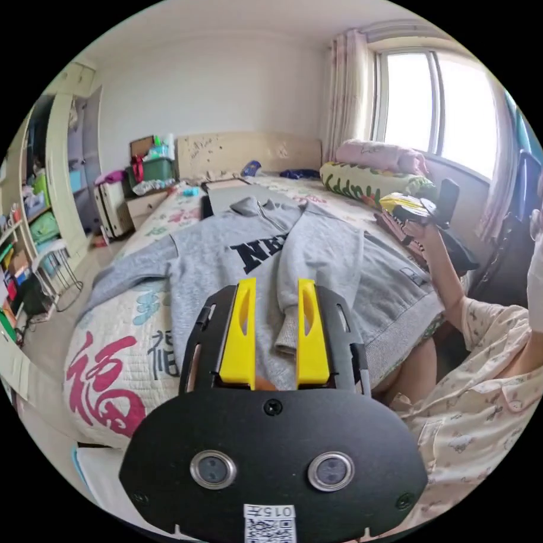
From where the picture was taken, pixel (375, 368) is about 12.0 inches away.
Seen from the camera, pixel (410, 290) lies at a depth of 18.7 inches.
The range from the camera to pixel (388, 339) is 13.7 inches.
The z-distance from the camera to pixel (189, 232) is 35.3 inches.
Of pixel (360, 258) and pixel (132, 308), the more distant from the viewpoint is pixel (360, 258).
